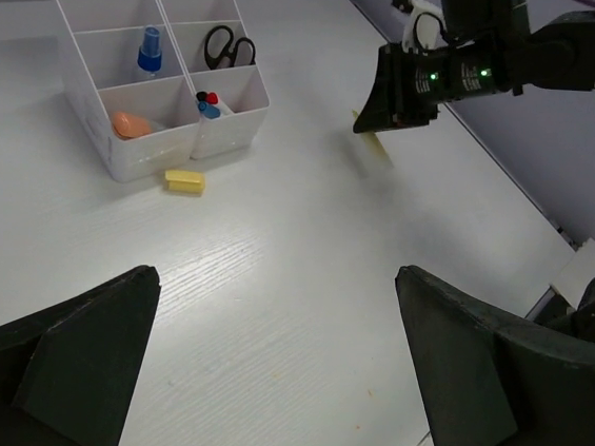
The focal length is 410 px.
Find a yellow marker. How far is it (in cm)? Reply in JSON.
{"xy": [182, 180], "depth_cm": 45.2}
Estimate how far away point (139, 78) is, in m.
0.42
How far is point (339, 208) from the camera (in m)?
0.54
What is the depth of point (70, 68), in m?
0.41
